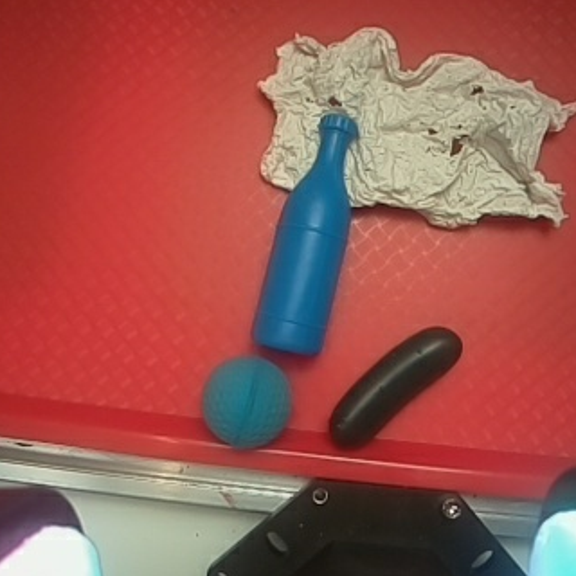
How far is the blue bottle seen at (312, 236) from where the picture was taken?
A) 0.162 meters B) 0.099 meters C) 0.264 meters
C) 0.264 meters
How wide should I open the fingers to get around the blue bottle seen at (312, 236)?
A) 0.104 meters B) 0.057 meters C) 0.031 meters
C) 0.031 meters
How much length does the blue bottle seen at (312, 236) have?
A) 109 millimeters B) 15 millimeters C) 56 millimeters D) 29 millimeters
A) 109 millimeters
